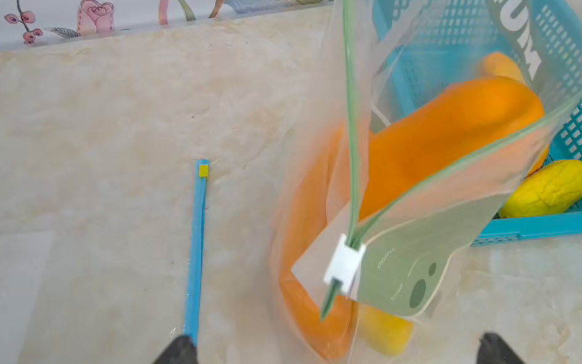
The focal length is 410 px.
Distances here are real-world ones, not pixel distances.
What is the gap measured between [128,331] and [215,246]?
93mm

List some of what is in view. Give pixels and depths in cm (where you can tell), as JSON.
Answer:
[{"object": "white slider", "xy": [343, 264]}, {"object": "bag", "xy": [401, 270]}, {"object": "table", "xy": [41, 97], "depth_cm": 51.5}]

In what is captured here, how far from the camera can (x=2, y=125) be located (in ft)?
1.618

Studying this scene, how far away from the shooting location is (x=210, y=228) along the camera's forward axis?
1.401 feet

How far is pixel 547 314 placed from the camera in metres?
0.380

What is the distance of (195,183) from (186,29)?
0.786ft

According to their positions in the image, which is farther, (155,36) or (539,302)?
(155,36)

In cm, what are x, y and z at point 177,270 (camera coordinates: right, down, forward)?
(-10.0, 7.2, 40.5)

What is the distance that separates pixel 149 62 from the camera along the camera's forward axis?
0.546 m

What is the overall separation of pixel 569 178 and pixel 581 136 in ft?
0.262

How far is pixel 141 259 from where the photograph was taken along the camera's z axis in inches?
16.20

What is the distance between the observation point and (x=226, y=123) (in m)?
0.494

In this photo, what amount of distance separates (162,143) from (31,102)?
0.165 m

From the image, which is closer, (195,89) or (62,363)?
(62,363)

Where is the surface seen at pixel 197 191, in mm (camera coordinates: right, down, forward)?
(-92, 6, 440)

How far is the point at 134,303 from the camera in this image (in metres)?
0.392

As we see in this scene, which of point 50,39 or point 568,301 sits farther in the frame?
point 50,39

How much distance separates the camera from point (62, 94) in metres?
0.516
